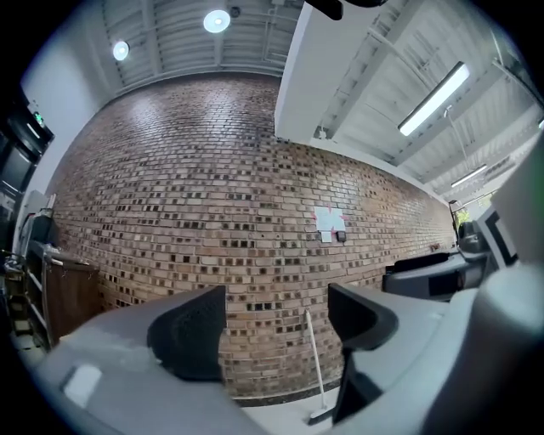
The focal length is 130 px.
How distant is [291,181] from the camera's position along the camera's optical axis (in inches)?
43.95

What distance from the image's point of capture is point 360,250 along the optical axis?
3.409ft

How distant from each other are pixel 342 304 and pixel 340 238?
3.543 feet

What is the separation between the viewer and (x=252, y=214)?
0.95 meters

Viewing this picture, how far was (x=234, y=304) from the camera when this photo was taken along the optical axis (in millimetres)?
728

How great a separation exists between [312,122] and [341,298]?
1.51m

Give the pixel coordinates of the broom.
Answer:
(317, 365)

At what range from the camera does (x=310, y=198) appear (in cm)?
109.7

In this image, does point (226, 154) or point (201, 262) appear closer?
point (201, 262)

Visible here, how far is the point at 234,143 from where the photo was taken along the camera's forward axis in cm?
114.3

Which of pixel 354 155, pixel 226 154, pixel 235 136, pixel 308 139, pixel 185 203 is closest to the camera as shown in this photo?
pixel 185 203

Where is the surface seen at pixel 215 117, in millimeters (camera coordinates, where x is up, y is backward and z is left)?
(1287, -1242, 749)

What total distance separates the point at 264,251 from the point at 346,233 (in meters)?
0.73

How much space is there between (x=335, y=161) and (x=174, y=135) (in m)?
1.86

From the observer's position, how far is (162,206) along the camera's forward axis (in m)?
0.82

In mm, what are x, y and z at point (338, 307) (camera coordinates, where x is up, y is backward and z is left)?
(-57, -71, -41)

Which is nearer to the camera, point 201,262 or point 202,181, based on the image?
point 201,262

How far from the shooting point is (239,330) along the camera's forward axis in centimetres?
67.6
